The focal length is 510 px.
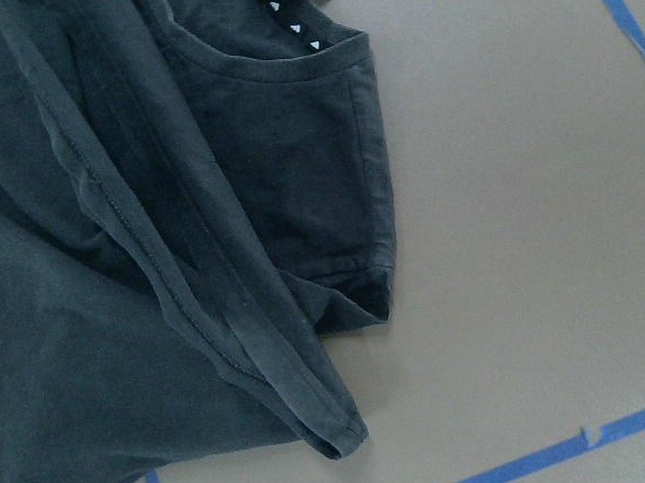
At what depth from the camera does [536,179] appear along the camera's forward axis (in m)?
0.30

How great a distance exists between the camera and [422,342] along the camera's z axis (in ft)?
1.02

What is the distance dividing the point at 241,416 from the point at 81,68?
0.866 feet

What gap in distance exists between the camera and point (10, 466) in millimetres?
346

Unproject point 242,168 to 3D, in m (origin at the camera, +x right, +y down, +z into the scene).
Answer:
(-0.053, -0.048, 0.341)

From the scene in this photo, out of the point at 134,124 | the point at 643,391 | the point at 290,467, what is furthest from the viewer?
the point at 134,124

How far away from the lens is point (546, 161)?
302mm

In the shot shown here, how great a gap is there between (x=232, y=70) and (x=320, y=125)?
0.242 feet

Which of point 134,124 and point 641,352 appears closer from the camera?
point 641,352

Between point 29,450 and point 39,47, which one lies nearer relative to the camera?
point 29,450

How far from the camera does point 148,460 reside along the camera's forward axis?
0.34 m

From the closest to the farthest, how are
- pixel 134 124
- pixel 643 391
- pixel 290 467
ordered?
pixel 643 391
pixel 290 467
pixel 134 124

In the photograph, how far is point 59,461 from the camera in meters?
0.34

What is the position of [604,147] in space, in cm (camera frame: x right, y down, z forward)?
(16.4, -5.5, 29.7)

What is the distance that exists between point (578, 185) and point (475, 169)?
59mm

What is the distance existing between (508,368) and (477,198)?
0.10 meters

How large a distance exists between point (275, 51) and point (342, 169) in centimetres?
9.3

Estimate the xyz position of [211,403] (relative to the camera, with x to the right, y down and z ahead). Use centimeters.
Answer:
(-6.9, 10.1, 32.2)

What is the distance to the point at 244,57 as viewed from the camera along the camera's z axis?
34.4 cm

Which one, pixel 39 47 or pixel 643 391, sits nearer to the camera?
pixel 643 391

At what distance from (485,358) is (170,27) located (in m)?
0.30

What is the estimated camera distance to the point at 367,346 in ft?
1.05

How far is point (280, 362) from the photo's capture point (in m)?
0.30
